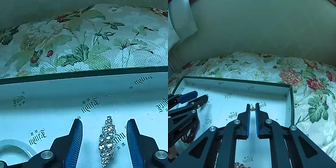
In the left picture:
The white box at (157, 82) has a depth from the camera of 5.9 inches.
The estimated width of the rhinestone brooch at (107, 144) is 0.5 inches.
